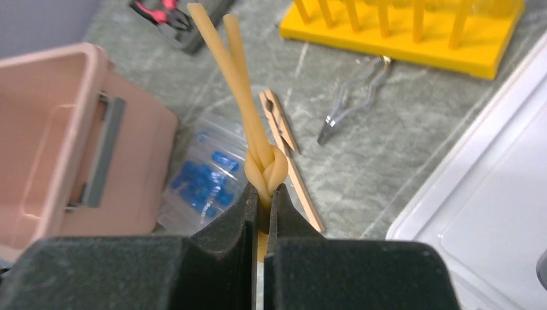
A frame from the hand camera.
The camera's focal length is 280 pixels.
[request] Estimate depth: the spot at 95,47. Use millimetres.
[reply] about 273 millimetres
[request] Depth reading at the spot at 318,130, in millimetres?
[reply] about 313 millimetres
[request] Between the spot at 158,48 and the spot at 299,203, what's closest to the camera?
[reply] the spot at 299,203
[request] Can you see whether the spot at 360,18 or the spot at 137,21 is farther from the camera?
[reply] the spot at 137,21
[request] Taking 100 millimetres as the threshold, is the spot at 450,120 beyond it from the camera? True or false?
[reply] true
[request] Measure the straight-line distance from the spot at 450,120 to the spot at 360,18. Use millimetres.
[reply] about 143 millimetres
